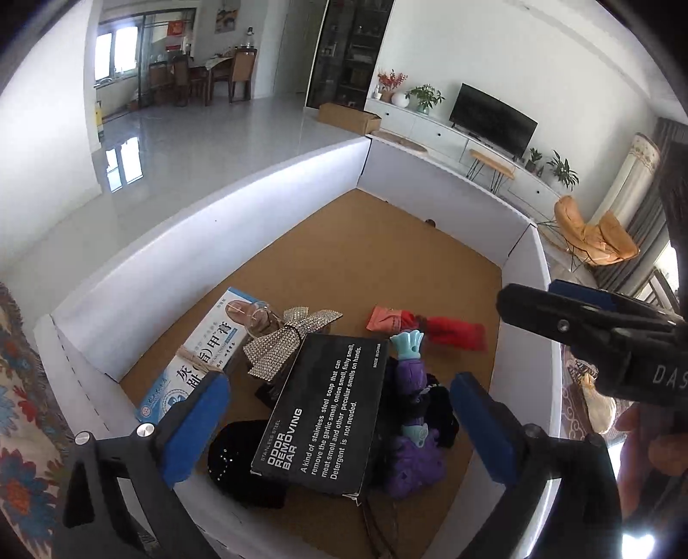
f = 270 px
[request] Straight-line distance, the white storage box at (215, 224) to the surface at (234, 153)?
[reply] The 3D distance between the white storage box at (215, 224) and the surface at (234, 153) comes to 222.6 centimetres.
